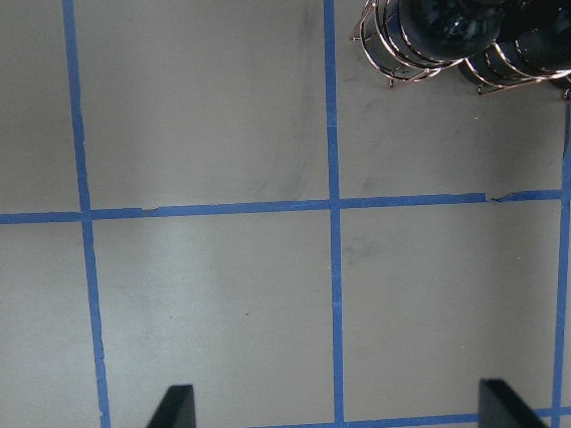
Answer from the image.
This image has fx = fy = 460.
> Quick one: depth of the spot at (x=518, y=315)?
About 478 millimetres
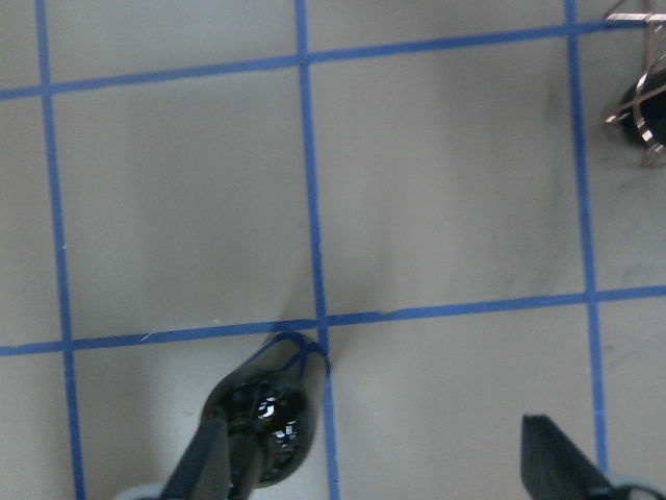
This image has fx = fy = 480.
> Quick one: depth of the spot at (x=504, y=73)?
About 432 millimetres
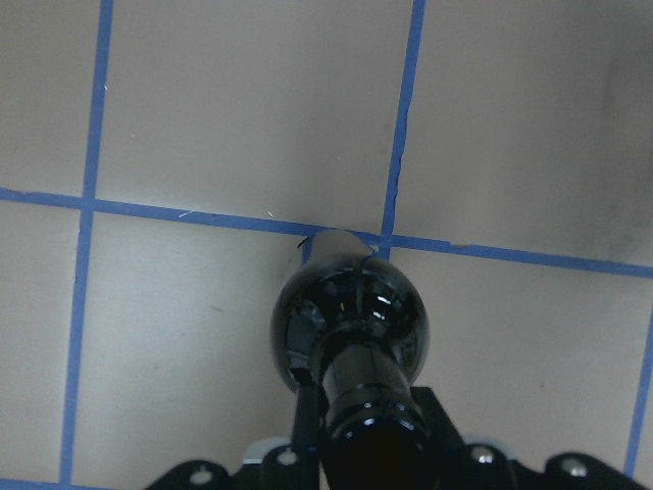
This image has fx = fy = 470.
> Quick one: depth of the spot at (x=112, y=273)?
About 382 millimetres
